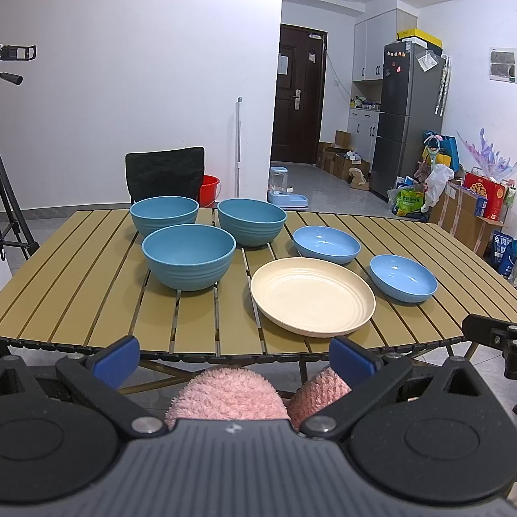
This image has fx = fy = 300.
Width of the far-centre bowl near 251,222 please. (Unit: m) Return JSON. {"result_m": 0.13}
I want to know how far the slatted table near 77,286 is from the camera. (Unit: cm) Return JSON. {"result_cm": 46}
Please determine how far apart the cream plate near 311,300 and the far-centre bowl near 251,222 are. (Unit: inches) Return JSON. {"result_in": 8}
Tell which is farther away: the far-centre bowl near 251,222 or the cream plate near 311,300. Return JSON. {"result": "far-centre bowl"}
